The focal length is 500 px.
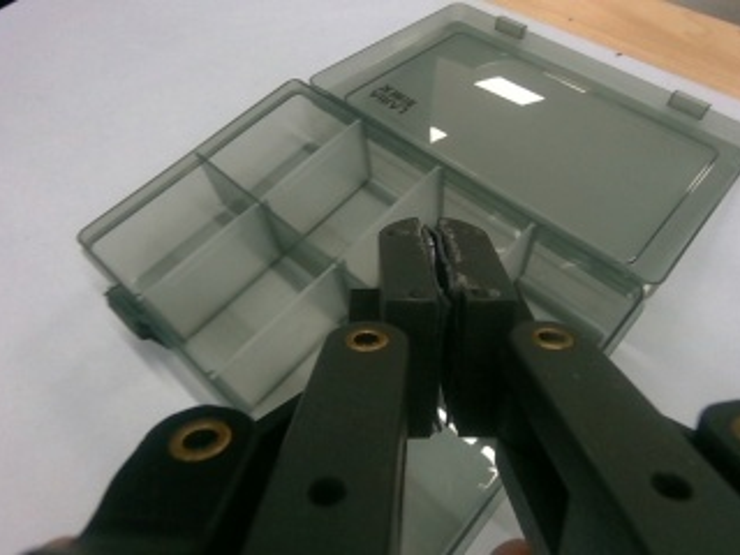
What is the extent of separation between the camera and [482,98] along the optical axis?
0.29 meters

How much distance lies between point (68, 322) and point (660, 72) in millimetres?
349

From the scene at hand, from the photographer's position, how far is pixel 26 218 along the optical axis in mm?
285

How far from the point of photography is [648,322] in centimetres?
21.5

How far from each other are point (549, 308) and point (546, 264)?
0.02 meters

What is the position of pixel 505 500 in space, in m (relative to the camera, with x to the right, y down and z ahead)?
(0.051, 0.084, 0.186)

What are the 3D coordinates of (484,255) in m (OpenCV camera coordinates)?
(0.022, -0.004, 0.094)

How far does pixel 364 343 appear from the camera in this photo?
3.02 inches

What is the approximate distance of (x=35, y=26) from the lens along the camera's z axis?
0.39m

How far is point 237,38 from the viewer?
35.0cm

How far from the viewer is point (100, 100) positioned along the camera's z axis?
333 millimetres

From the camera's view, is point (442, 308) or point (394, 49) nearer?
point (442, 308)

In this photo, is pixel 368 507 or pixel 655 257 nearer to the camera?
pixel 368 507

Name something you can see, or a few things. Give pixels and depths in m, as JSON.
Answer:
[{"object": "box", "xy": [274, 218], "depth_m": 0.219}]

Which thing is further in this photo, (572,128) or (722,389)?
(572,128)

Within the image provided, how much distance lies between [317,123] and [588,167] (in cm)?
14.5

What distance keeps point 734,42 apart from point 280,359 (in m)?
0.36

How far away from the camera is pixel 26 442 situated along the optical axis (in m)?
0.22
